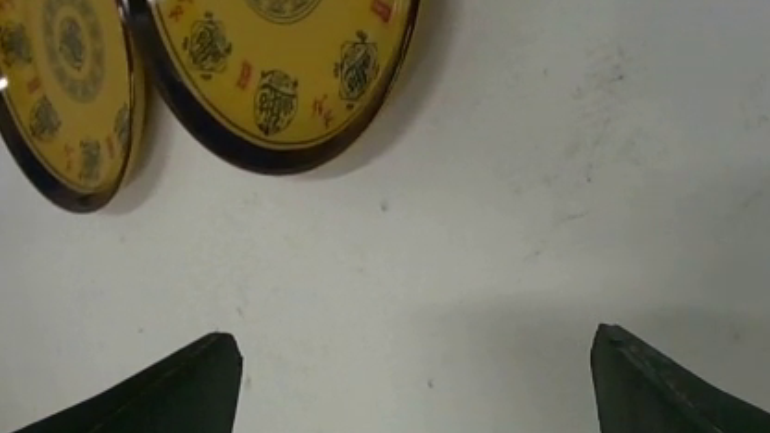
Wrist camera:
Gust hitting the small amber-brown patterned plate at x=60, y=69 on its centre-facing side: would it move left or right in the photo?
left

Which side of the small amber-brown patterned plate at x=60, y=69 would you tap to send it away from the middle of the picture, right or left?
right

